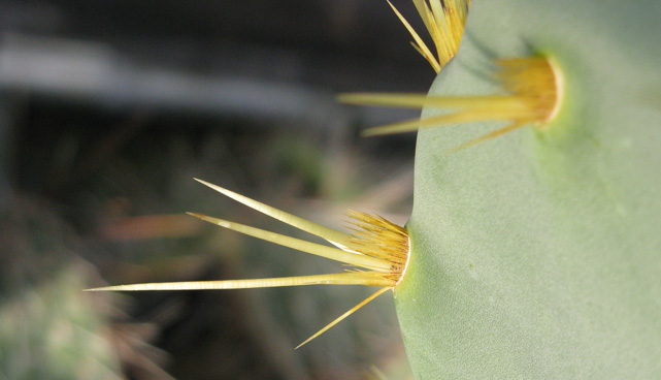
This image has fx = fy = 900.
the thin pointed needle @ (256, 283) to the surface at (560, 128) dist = 34 millimeters
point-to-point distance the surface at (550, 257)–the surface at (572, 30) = 20 millimeters
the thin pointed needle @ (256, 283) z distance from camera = 91 millimeters
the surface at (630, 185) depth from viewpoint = 75 millimeters
